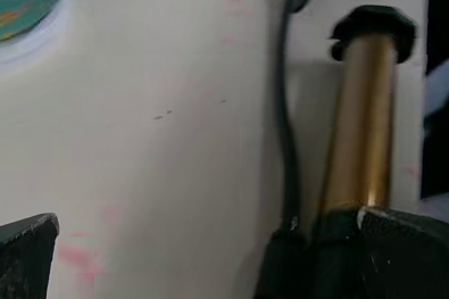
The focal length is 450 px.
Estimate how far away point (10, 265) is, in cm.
7.4
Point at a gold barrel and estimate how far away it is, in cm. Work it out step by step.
Pixel: (357, 169)
Opposite edges: (336, 120), (391, 129)
Apparent span = sqrt((391 - 336)^2 + (129 - 120)^2) = 56 px
Actual span: about 2.4 cm
Depth = focal length * actual span / apparent span = 450 * 2.4 / 56 = 19.3 cm
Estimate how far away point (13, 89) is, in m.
0.213
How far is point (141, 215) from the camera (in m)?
0.180
